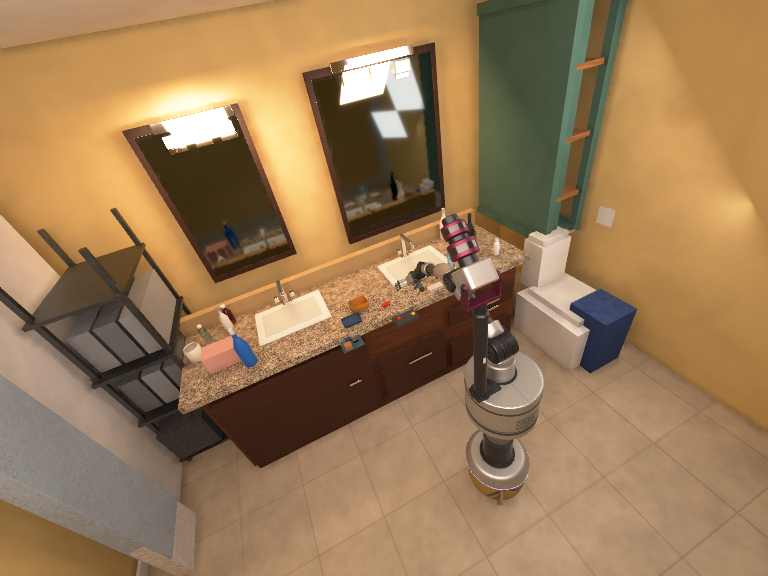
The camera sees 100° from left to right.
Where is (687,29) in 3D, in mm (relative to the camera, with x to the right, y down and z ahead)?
(1613, -1373, 1722)

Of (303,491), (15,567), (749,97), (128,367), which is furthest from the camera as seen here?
(303,491)

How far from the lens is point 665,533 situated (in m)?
1.799

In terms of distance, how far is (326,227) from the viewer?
291.6 centimetres

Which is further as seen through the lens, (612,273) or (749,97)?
(612,273)

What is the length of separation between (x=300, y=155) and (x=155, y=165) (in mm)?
967

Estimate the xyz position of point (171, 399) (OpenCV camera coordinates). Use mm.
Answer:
(-1525, 800, 2325)

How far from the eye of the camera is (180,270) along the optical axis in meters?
2.596

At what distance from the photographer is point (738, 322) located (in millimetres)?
2010

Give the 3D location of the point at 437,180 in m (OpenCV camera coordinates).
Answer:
(0.505, -1.016, 3.061)

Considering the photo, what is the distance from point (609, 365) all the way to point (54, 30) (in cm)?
406.6

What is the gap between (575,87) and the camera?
2071 mm

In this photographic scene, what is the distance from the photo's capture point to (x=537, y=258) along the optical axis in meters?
2.698

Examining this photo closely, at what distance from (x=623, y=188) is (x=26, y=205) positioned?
3986 mm

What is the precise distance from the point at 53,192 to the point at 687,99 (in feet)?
12.597

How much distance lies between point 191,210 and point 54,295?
0.927 m

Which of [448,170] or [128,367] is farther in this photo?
[448,170]

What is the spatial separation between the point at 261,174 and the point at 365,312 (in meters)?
1.292

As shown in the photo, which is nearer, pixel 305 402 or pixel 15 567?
pixel 15 567

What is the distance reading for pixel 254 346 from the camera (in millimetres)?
2224

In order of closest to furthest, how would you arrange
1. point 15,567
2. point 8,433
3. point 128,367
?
point 8,433
point 15,567
point 128,367

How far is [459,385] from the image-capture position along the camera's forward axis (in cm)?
275.8

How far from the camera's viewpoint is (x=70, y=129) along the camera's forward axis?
1.939 m
